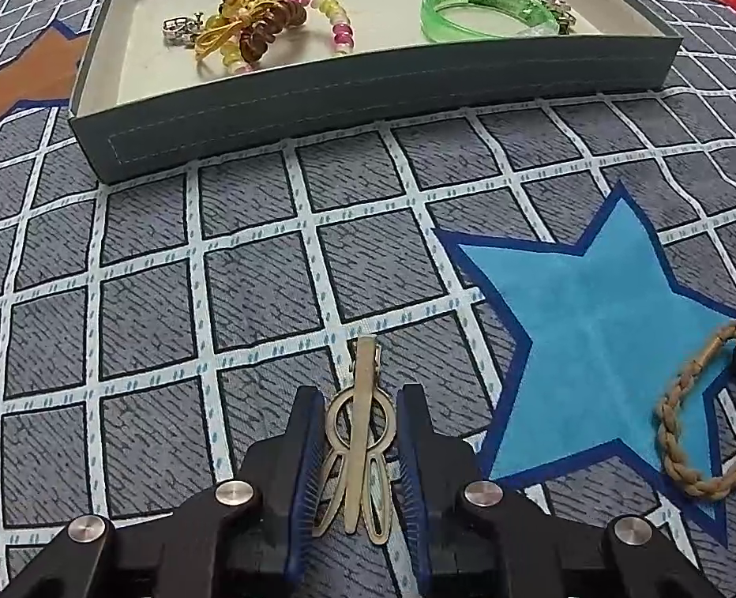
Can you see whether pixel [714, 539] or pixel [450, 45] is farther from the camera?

Pixel [450, 45].

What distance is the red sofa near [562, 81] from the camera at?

Not in frame.

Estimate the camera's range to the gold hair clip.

0.126 metres.

